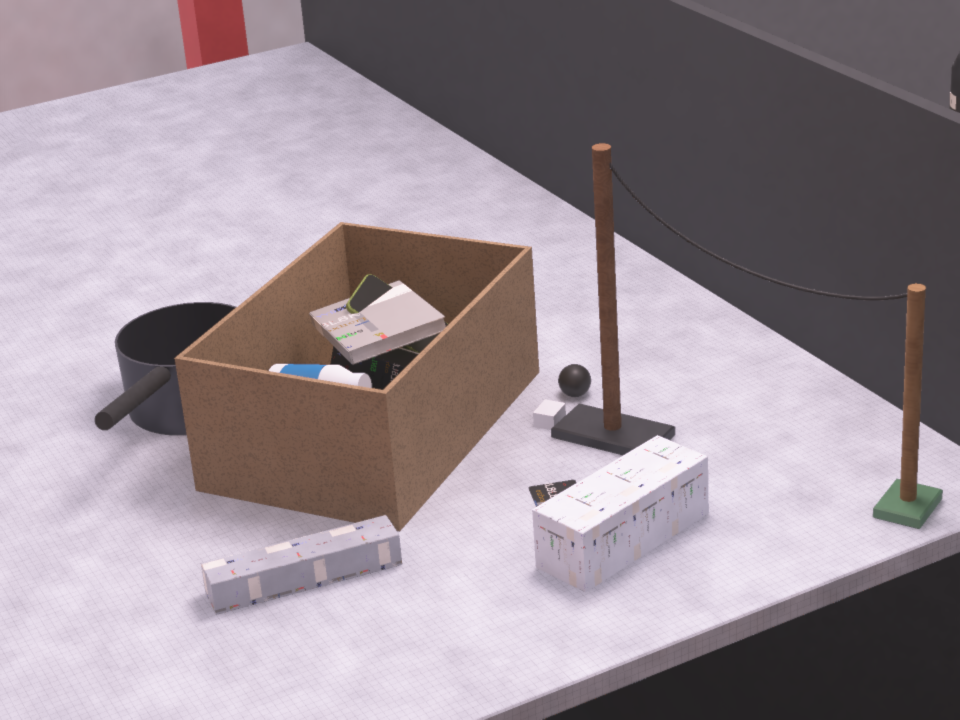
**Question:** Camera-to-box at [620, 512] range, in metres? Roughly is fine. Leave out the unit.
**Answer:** 2.0

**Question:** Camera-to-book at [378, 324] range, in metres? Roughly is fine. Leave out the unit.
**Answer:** 2.2

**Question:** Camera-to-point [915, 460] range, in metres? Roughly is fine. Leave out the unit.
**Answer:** 2.0

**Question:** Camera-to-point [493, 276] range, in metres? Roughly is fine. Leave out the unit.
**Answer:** 2.4

